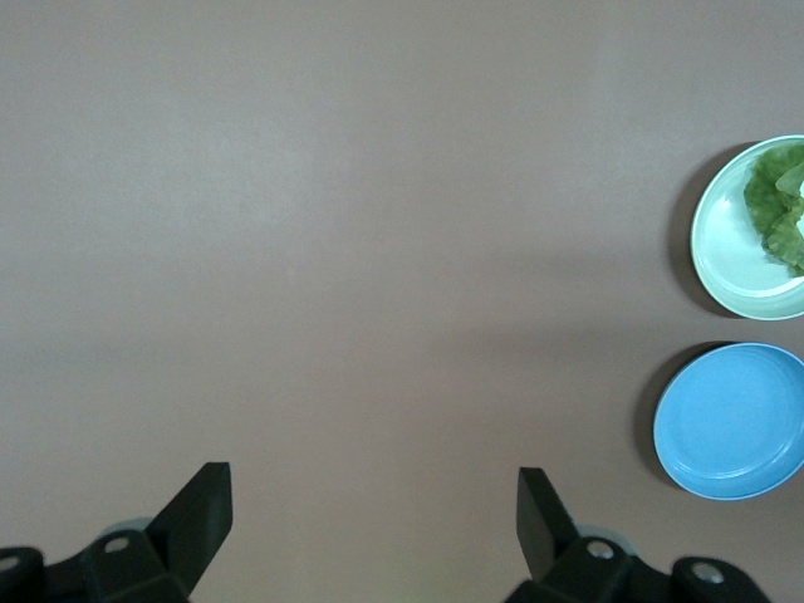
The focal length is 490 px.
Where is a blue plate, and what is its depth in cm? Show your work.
Pixel: (730, 413)
Edge pixels: (729, 346), (729, 499)
Span in pixels = 499 − 346 = 153 px
Actual span ≈ 19.0 cm
Distance = focal length × actual span ÷ span in pixels = 490 × 19.0 ÷ 153 = 60.8 cm
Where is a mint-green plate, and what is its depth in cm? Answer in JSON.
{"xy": [741, 275], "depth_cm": 55.0}
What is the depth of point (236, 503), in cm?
60.2
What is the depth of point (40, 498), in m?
0.597
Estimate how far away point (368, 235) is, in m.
0.543
